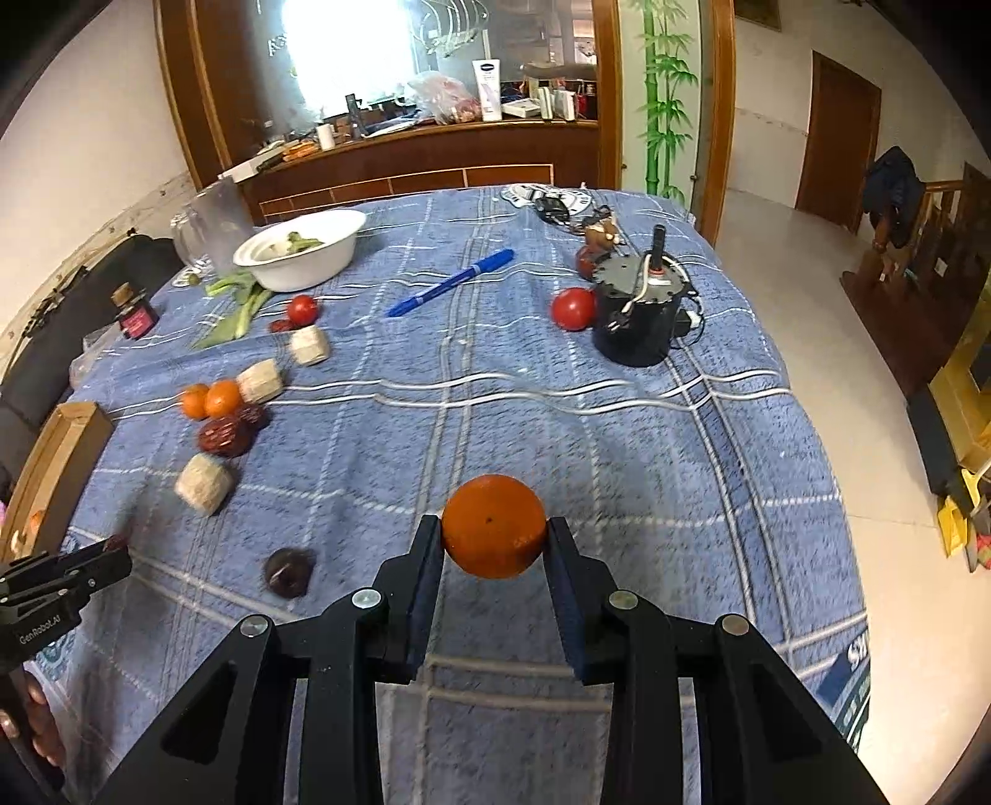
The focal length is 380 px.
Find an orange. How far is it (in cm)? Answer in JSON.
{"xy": [493, 524], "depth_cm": 10.8}
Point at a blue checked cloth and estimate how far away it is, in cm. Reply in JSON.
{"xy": [689, 470], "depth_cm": 17.8}
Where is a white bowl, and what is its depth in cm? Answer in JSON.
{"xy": [283, 272], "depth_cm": 31.7}
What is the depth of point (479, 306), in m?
0.289
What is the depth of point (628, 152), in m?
0.721
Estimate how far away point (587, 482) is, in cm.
18.4
